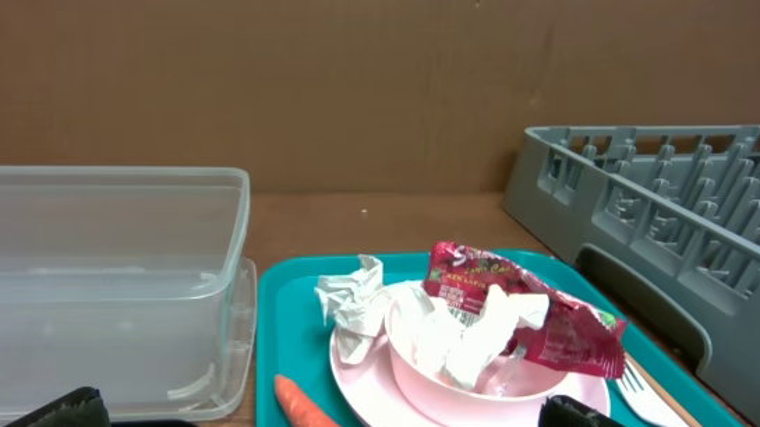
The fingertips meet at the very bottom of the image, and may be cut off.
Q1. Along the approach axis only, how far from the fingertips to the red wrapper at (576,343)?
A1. 14.4cm

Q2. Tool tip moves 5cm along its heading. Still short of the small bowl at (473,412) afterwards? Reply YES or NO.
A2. YES

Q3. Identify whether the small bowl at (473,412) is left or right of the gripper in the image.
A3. Right

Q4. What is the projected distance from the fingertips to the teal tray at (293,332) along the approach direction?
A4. 22.9cm

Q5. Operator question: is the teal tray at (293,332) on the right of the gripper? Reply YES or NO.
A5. NO

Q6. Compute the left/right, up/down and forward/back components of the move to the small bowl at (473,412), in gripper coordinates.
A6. 8.3cm right; 11.8cm down; 11.6cm forward

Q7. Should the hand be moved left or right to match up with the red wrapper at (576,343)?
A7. Right

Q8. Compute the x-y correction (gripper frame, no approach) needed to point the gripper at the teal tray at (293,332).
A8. 2.5cm left; 14.6cm down

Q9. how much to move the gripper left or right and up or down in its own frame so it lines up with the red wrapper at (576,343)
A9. 14.8cm right; 9.2cm down

